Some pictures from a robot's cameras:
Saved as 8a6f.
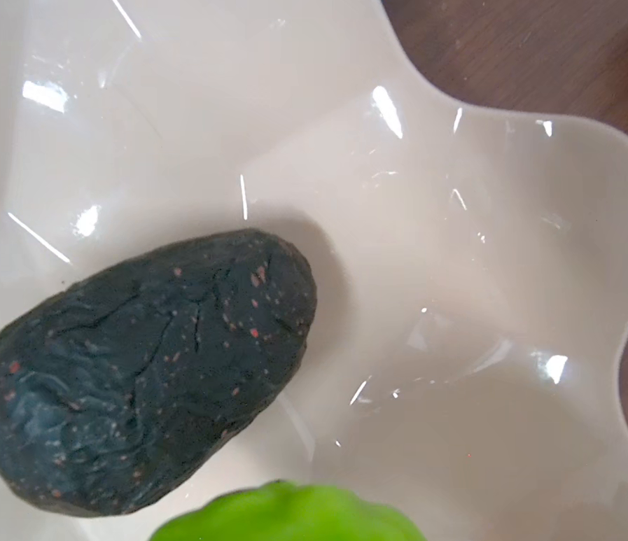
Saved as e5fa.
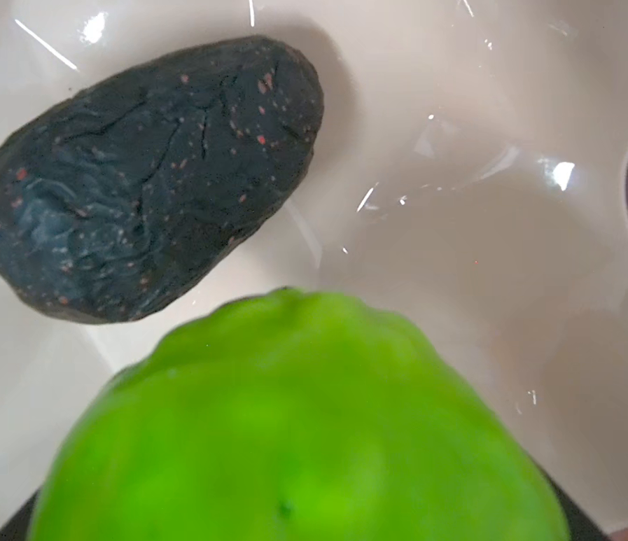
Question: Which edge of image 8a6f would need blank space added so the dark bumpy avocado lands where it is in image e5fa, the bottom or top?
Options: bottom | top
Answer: bottom

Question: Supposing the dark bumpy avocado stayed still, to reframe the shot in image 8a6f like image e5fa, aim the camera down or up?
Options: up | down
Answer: down

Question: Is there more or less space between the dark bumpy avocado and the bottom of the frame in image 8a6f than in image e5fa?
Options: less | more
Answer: less

